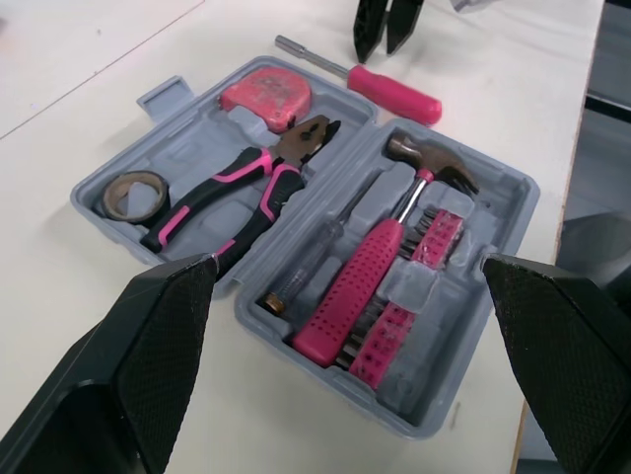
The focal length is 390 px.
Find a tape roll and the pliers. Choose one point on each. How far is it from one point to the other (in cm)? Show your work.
Tape roll: pixel (119, 187), depth ≈ 24.9 cm
Pliers: pixel (279, 162), depth ≈ 26.3 cm
Gap in the image plane ≈ 10.4 cm
Depth gap = 26.3 − 24.9 = 1.4 cm
Total distance = √(gap in the image plane² + depth gap²) = √(10.4² + 1.4²) = 10.5 cm
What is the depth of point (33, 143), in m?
0.273
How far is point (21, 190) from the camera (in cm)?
24.9
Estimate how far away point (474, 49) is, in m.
0.390
